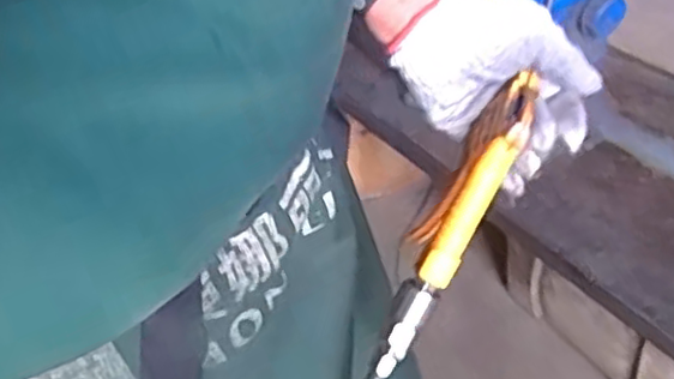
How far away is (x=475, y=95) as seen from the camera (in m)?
0.514

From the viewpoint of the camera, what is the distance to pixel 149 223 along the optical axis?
276mm

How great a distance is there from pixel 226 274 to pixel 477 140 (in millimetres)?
188

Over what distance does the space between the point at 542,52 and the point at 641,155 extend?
2.428 feet

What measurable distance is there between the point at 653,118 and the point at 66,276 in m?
1.145

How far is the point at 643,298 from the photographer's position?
3.145 ft

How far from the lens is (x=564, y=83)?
50.7cm

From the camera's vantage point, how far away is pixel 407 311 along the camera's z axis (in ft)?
1.577

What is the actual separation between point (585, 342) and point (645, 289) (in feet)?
1.159

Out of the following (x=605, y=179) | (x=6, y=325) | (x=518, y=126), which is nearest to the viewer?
(x=6, y=325)

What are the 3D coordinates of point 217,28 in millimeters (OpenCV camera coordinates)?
(-41, -56, 269)

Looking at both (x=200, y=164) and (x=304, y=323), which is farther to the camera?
(x=304, y=323)

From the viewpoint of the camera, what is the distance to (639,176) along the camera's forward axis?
3.647ft

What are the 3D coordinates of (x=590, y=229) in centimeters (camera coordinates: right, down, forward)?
(33.1, 5.2, 102.7)

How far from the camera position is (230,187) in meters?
0.309

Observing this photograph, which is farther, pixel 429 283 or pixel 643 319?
pixel 643 319

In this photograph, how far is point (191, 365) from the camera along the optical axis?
1.331ft

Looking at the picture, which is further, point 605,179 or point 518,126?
point 605,179

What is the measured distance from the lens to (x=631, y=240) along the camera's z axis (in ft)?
3.331

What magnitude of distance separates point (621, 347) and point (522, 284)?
0.669 feet

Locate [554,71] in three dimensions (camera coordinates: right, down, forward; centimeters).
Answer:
(13.9, -7.6, 50.1)

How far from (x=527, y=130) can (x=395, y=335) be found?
14.8 centimetres

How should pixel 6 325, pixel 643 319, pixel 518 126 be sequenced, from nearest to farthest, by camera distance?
1. pixel 6 325
2. pixel 518 126
3. pixel 643 319
